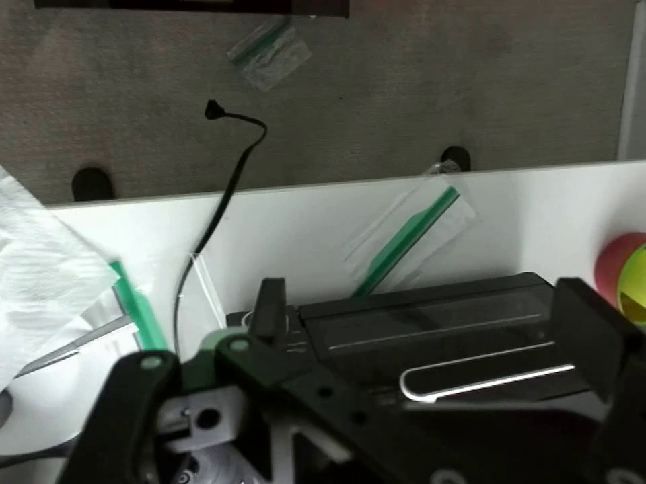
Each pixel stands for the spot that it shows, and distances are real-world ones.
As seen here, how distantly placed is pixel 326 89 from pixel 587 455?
126.0 centimetres

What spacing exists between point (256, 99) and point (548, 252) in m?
0.841

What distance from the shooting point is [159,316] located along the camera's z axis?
1.626 ft

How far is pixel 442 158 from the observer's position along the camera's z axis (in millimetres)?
1407

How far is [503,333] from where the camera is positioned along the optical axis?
46.0 centimetres

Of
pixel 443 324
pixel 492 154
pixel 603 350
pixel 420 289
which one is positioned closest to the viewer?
pixel 603 350

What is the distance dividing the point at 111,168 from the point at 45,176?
142 millimetres

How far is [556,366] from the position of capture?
396mm

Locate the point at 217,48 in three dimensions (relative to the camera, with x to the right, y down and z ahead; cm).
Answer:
(-24.6, -45.2, 115.8)

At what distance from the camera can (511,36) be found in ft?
4.456

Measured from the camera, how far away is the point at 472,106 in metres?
1.388

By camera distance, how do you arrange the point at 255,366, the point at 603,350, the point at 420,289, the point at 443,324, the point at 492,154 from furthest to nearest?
the point at 492,154 → the point at 420,289 → the point at 443,324 → the point at 603,350 → the point at 255,366

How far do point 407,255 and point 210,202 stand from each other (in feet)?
0.731

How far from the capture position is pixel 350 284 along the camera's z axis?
1.789ft

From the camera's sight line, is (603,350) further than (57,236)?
No

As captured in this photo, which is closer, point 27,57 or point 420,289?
point 420,289

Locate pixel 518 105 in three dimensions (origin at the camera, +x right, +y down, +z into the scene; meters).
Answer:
(0.566, -0.397, 1.428)

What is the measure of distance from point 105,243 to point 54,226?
0.044 m

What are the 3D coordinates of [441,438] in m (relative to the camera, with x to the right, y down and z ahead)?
(0.021, 0.035, 0.086)

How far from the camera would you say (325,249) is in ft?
1.725

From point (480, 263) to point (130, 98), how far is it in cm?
91.0

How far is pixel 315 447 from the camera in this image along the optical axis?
87mm
